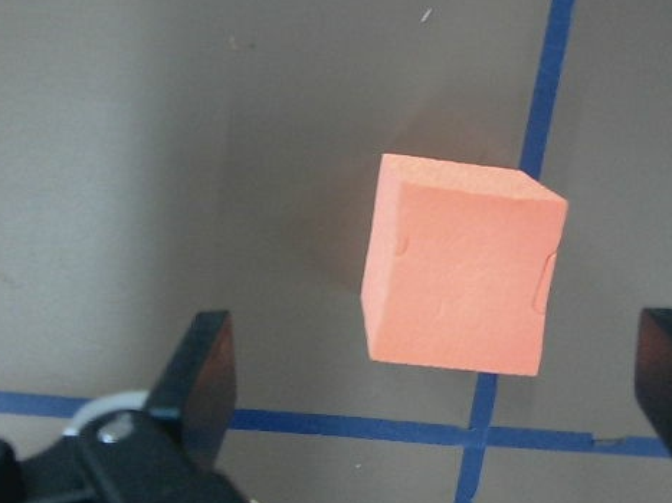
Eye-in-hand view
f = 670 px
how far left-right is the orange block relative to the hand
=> 1.4 centimetres right
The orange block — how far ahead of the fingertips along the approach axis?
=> 6.7 centimetres
